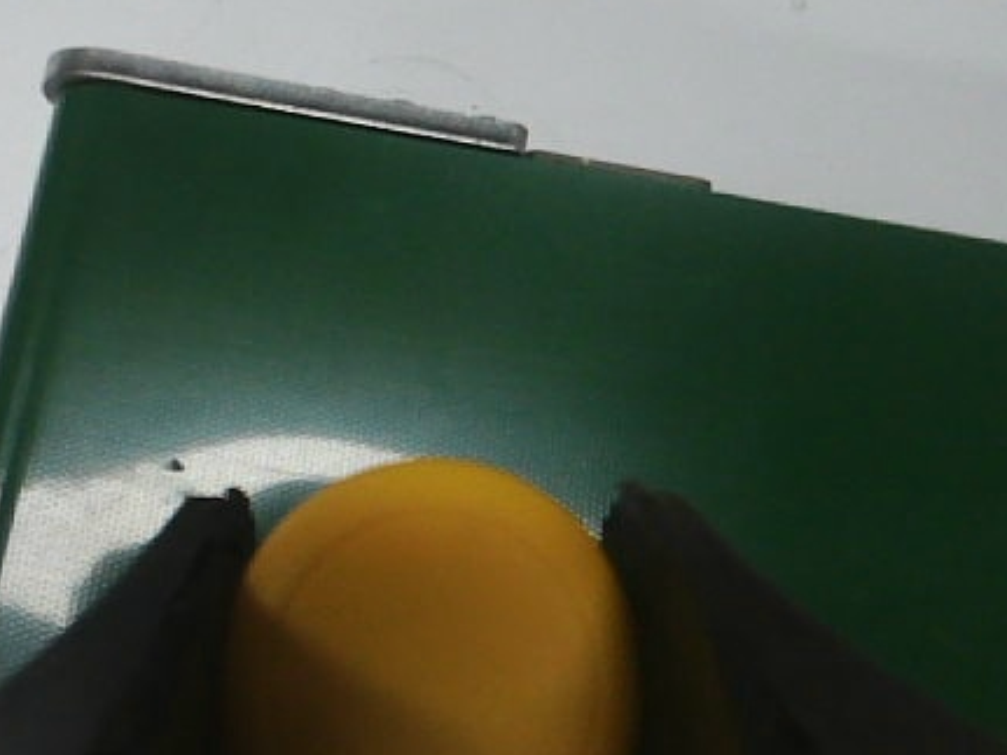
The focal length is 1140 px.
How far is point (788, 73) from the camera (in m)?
0.281
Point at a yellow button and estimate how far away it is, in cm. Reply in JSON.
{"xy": [433, 648], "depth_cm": 10.8}
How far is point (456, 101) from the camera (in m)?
0.271
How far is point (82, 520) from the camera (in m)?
0.174
